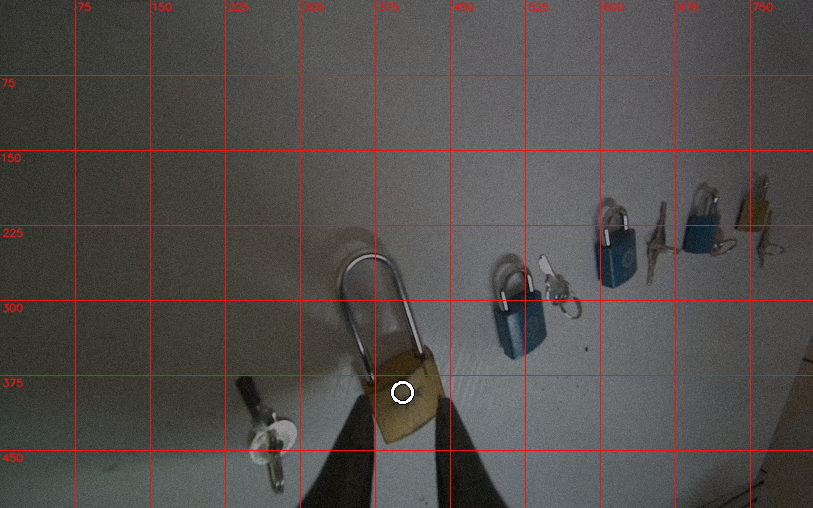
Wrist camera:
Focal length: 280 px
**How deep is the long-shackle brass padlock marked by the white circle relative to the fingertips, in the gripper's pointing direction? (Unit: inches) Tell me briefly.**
0.6 inches or so.

